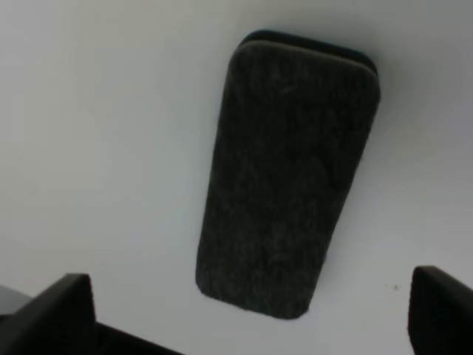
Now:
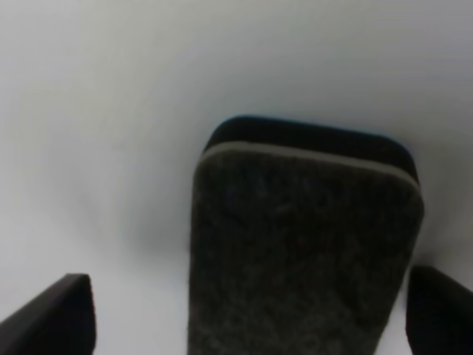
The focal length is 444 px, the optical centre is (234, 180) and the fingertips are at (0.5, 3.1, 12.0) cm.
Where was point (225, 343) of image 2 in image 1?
[233, 206]
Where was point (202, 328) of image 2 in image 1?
[218, 192]
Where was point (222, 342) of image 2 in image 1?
[232, 204]
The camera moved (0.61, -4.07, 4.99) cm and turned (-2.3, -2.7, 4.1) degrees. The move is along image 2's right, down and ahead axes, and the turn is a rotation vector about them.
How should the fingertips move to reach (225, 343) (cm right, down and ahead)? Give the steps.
Same point in image 1: (233, 206)
Lens distortion: small
Corrected for the turn = (233, 206) rotated by (2.3, 2.7, -4.1) degrees = (255, 187)
Shift in y = 187 - 343 = -156 px
Pixels from centre = 187 - 180 = 7 px
Depth = (focal length * move down - pixels from centre * move ahead) / shift = (444 * (-4.07) - 7 * 4.99) / (-156) = (-1807.08 - 34.93) / (-156) = -1842.01 / (-156) = 11.8 cm
Right of the camera = (x - centre x) * depth / focal length = (225 - 234) * 11.8 / 444 = -0.2 cm
Down from the camera = (y - centre y) * depth / focal length = (343 - 180) * 11.8 / 444 = 4.3 cm
Offset = (right, down, depth) - fingertips = (-0.2, 4.3, 11.8) - (0.5, 3.1, 12.0) = (-0.7, 1.2, -0.2) cm
Between the fingers? maybe
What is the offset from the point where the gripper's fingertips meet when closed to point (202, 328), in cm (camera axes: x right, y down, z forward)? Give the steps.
Same point in image 1: (218, 192)
Lens distortion: small
Corrected for the turn = (218, 192) rotated by (2.3, 2.7, -4.1) degrees = (239, 175)
Shift in y = 175 - 328 = -153 px
Pixels from centre = 175 - 180 = -5 px
Depth = (focal length * move down - pixels from centre * move ahead) / shift = (444 * (-4.07) - (-5) * 4.99) / (-153) = (-1807.08 - (-24.95)) / (-153) = -1782.13 / (-153) = 11.6 cm
Right of the camera = (x - centre x) * depth / focal length = (202 - 234) * 11.6 / 444 = -0.8 cm
Down from the camera = (y - centre y) * depth / focal length = (328 - 180) * 11.6 / 444 = 3.9 cm
Offset = (right, down, depth) - fingertips = (-0.8, 3.9, 11.6) - (0.5, 3.1, 12.0) = (-1.3, 0.8, -0.4) cm
Between the fingers? yes
